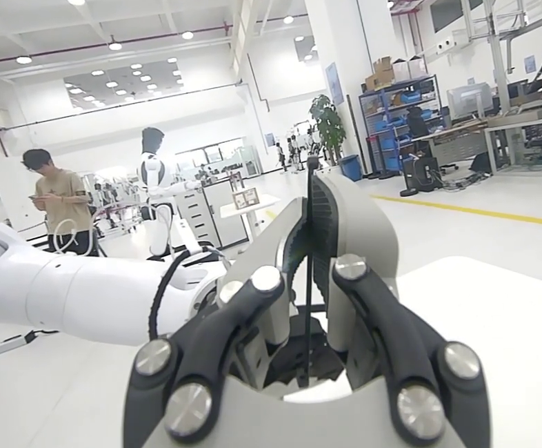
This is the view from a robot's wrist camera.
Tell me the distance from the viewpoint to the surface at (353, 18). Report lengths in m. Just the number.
4.049
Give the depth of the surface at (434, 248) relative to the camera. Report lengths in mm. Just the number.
2287
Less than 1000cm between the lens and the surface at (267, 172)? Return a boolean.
true
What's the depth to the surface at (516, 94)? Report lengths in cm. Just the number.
340.6
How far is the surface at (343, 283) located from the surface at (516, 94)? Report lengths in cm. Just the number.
485.5
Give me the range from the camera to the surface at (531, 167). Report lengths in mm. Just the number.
3259
